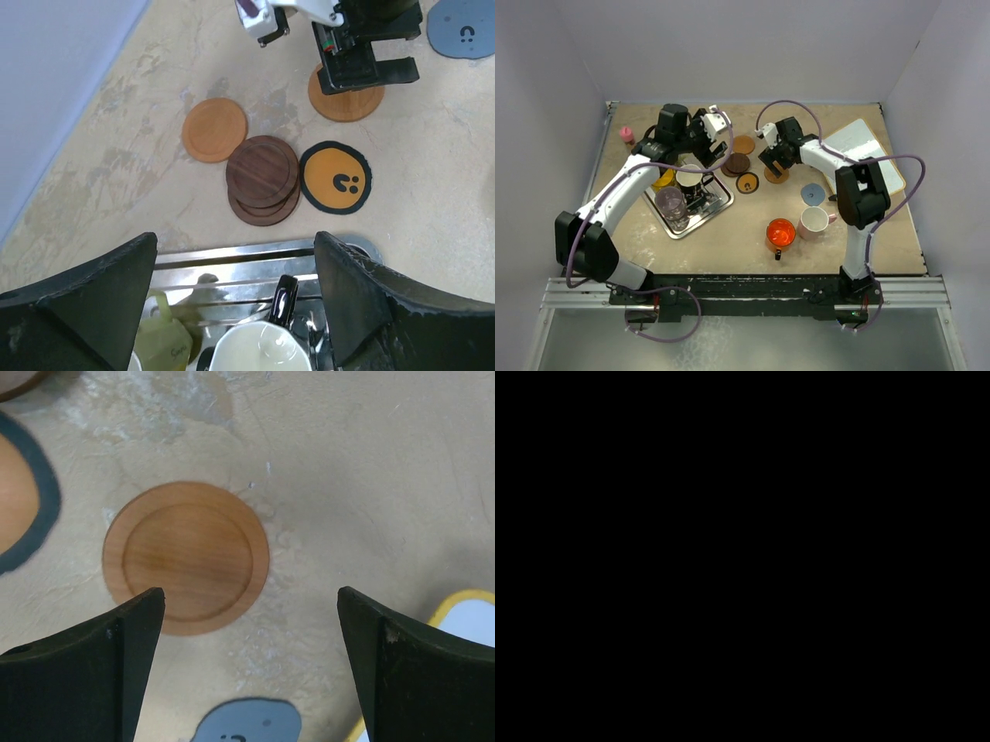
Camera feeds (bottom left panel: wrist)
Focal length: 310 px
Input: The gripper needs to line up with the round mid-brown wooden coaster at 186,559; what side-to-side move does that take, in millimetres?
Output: 35 millimetres left
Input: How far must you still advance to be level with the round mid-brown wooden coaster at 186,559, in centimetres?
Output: About 2.4 centimetres
